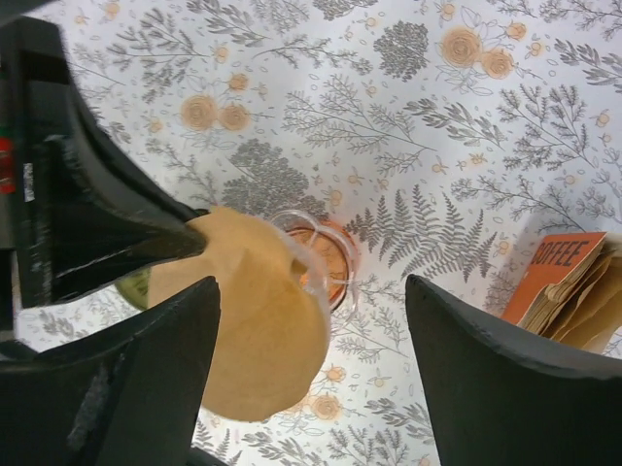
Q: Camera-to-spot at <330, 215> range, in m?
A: 0.410
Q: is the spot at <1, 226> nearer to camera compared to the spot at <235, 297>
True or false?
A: true
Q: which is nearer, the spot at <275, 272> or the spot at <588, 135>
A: spot at <275, 272>
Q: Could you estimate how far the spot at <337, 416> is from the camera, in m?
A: 0.414
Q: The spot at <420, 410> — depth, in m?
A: 0.406
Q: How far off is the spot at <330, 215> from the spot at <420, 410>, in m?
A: 0.231
